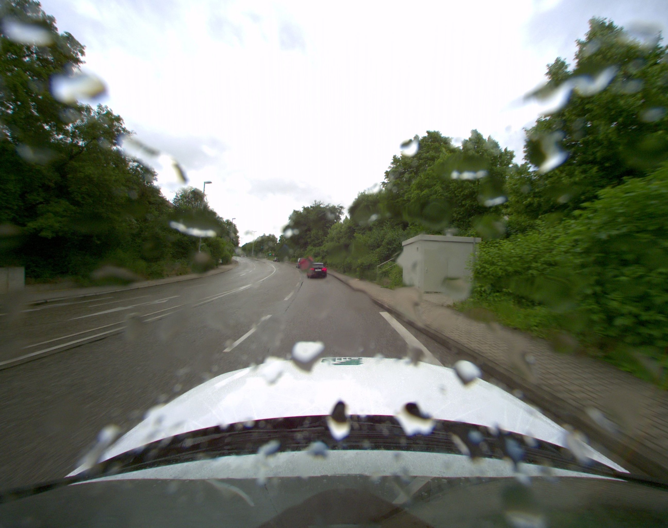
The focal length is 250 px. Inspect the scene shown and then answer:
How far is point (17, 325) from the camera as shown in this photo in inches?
265

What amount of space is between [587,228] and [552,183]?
537 centimetres

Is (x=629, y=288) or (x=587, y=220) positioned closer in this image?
(x=629, y=288)

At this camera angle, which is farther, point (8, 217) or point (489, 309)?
point (8, 217)

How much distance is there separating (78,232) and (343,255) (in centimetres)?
2445

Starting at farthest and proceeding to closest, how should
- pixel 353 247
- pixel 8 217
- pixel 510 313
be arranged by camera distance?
pixel 353 247 → pixel 8 217 → pixel 510 313

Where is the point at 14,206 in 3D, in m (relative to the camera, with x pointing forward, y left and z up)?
(10.67, 13.84, 2.36)

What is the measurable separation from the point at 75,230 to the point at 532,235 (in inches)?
745

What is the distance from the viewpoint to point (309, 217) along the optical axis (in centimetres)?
7679

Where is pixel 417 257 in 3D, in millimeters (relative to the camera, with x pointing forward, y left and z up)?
(12234, -3848, 229)

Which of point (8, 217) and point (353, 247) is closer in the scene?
point (8, 217)

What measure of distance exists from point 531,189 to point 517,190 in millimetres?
555

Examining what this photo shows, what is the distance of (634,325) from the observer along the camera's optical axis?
328cm

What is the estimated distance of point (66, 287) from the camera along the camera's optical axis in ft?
44.6

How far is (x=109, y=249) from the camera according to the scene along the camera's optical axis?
58.4ft

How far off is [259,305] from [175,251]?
21.5 metres

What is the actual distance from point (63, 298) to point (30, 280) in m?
2.39

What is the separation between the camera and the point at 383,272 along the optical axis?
16.4m

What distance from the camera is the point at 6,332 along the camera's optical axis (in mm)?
6092

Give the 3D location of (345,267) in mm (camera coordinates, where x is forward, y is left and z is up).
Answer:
(28581, -797, -524)

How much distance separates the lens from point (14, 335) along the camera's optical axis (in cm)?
582

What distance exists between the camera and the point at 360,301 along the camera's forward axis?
9.87m

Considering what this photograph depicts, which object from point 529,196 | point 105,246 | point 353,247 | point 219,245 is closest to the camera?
point 529,196
